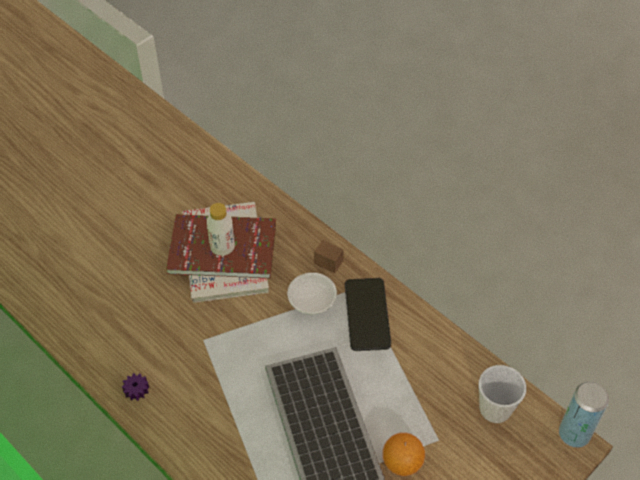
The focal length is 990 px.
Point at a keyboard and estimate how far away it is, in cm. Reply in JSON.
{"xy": [322, 418], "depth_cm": 165.0}
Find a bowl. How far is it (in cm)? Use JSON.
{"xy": [312, 293], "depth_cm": 181.3}
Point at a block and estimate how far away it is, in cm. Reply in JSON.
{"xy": [328, 256], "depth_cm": 182.1}
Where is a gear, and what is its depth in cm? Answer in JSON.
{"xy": [135, 387], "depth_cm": 167.9}
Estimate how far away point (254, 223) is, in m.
1.88
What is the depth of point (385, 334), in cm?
175.5
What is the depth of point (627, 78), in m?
3.51
